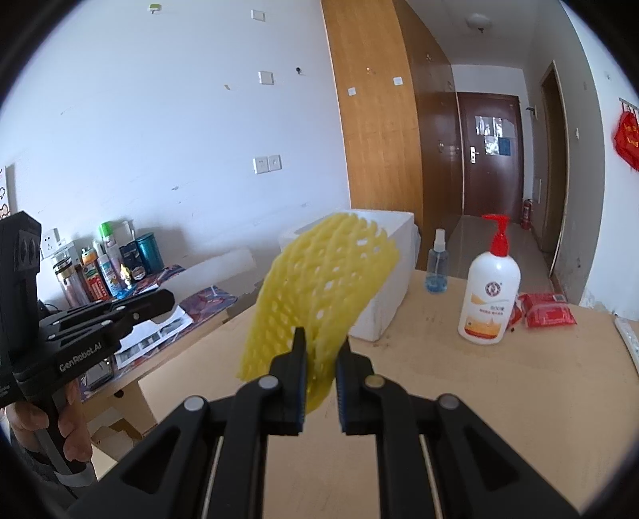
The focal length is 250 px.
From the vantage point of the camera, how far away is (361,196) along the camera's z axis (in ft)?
5.892

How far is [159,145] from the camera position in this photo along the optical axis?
741 millimetres

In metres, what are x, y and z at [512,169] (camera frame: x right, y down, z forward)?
(2.885, -1.545, 2.585)

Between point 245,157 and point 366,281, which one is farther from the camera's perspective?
point 245,157

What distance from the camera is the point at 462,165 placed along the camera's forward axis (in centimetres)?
308.4

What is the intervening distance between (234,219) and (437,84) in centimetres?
228.8

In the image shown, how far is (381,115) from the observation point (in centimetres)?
138.7

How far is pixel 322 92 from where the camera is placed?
1.362 meters

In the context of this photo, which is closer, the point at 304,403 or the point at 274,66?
the point at 304,403

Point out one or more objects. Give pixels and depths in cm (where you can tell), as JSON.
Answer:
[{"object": "yellow foam net", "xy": [320, 288]}, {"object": "lotion bottle", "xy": [489, 296], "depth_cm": 27.5}]

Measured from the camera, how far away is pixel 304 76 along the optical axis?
47.38 inches

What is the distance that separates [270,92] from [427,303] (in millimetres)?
1321

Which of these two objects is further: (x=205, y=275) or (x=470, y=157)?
(x=470, y=157)

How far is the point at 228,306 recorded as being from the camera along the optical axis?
519 millimetres

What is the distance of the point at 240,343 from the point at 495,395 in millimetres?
407

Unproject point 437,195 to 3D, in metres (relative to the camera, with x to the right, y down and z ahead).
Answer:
(1.000, -0.649, 1.848)

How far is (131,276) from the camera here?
668mm

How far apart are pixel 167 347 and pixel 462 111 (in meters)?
4.241
